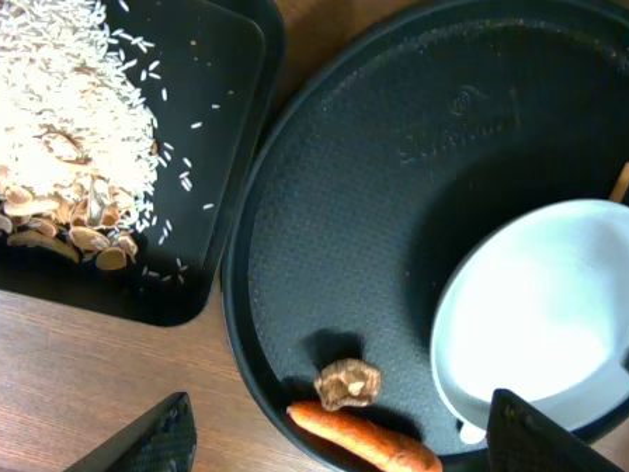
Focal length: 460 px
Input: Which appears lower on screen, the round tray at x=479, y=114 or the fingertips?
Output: the fingertips
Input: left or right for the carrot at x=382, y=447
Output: right
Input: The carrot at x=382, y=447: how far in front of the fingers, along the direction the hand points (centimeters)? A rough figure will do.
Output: 17 cm
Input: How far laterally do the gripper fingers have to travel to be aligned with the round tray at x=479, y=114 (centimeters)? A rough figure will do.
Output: 9 cm to the right
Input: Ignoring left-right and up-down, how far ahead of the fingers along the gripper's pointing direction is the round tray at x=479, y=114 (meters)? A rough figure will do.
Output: 0.23 m
